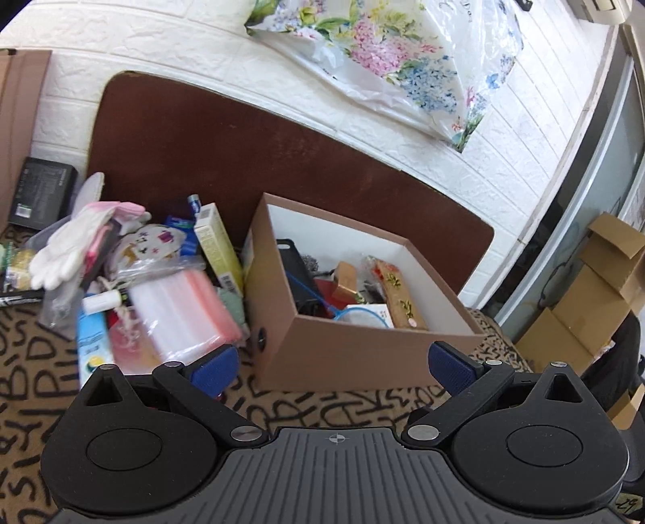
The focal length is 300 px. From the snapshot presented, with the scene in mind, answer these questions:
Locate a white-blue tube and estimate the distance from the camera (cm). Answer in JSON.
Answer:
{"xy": [91, 339], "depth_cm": 21.7}

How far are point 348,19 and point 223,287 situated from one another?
1.397ft

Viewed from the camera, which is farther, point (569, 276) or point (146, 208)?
point (569, 276)

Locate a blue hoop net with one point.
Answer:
(363, 312)

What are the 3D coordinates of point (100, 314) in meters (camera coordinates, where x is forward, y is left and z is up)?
(0.236, 0.237, -0.041)

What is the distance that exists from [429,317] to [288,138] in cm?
37.3

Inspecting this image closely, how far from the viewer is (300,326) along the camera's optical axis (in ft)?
0.840

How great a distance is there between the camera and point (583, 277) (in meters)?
1.010

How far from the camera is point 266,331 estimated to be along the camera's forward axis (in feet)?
0.996

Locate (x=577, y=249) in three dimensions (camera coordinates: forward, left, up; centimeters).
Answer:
(105.4, -112.0, 11.5)

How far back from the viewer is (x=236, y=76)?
0.351m

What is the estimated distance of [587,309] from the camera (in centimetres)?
96.1

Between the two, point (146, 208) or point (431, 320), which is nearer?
point (146, 208)

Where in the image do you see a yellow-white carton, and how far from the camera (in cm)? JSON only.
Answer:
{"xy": [218, 246], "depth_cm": 34.8}

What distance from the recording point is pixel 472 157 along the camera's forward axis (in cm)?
58.9

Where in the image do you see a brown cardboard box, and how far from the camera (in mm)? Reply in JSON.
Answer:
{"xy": [363, 351], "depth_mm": 306}

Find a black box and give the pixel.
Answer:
(42, 194)

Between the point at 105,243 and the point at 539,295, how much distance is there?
145.8cm

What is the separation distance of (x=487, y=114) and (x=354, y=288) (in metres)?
0.490

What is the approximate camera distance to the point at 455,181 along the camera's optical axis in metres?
0.612

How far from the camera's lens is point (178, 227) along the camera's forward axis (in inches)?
15.09

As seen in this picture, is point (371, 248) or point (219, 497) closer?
point (219, 497)
